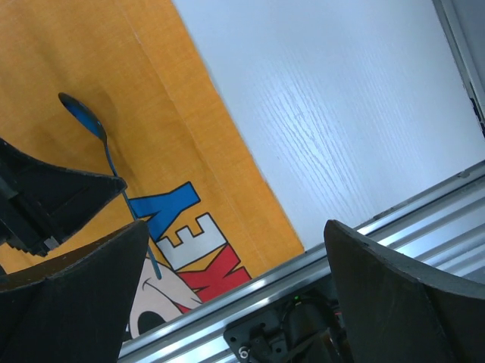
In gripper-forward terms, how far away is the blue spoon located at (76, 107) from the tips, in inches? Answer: about 7 inches
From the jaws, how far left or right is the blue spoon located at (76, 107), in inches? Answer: 6 inches to the left
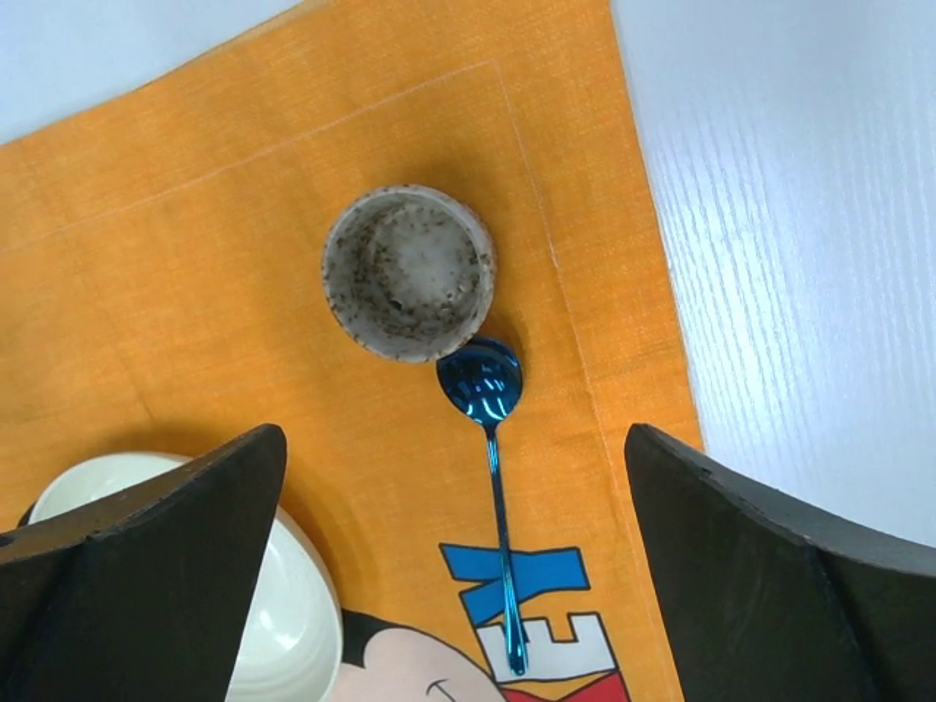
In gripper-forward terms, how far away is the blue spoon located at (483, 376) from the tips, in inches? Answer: about 3 inches
